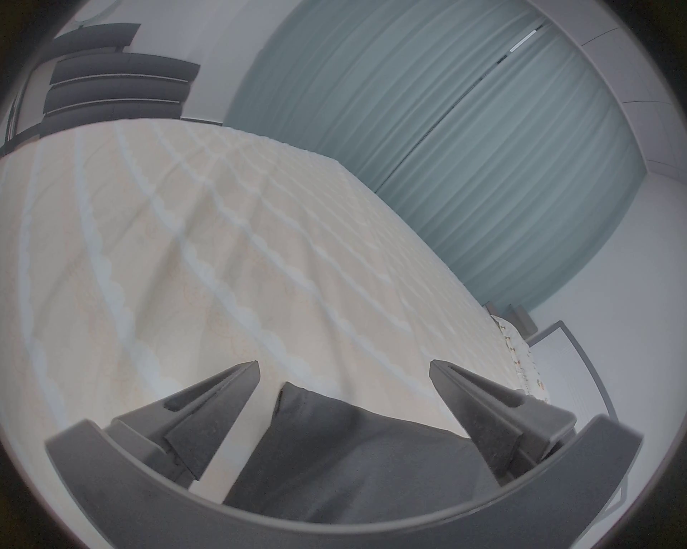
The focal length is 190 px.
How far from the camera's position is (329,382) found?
144 mm

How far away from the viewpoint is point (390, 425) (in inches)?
5.33

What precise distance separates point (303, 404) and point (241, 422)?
0.141ft

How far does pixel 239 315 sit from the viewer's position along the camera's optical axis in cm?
13.5

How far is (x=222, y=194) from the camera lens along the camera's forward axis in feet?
0.674

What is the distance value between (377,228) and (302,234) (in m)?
0.308

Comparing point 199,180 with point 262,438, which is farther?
point 199,180

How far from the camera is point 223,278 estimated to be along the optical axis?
14.4 centimetres

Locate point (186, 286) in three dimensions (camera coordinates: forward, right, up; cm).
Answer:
(11.8, -12.0, -0.8)

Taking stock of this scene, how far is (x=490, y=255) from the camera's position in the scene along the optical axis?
46.63 inches

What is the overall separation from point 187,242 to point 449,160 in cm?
138.9

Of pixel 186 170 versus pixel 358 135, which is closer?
pixel 186 170

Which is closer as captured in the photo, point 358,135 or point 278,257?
point 278,257

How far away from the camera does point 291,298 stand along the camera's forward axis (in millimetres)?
178

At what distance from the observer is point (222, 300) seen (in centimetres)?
13.2

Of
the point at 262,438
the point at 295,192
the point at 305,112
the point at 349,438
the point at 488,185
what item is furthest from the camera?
the point at 305,112

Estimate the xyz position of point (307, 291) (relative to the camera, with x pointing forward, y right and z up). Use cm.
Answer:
(19.7, -3.7, -1.7)

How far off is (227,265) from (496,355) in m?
0.922

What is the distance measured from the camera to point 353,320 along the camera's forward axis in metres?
0.212

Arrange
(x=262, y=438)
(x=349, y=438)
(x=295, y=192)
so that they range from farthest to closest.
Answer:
(x=295, y=192)
(x=349, y=438)
(x=262, y=438)

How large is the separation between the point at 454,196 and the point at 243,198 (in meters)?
1.310

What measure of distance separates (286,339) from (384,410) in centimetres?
11.7

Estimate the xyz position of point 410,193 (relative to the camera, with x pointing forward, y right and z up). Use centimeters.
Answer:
(116.4, 47.0, 56.0)
